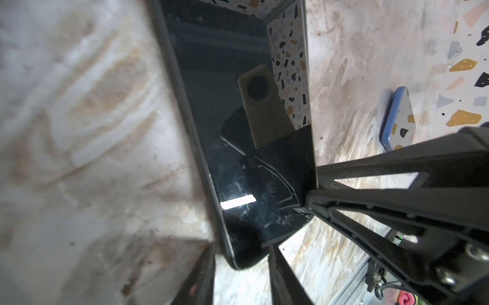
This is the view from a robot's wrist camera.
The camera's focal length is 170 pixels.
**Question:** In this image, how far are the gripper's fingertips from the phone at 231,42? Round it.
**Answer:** Approx. 0.10 meters

